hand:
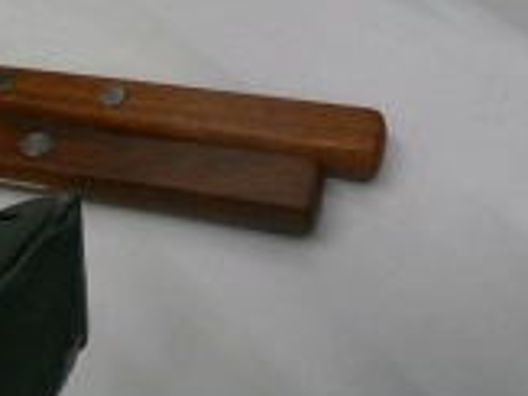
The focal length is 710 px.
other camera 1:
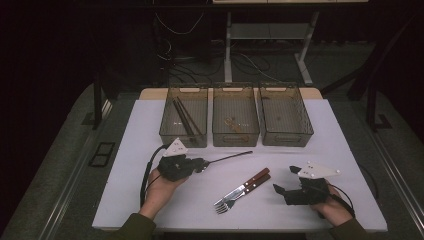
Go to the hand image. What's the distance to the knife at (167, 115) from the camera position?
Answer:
15.6 centimetres
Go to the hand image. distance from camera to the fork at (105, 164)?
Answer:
15.1 centimetres
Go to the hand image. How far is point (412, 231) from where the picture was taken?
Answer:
14.9 centimetres
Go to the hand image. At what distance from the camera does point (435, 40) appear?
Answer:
18.4 centimetres
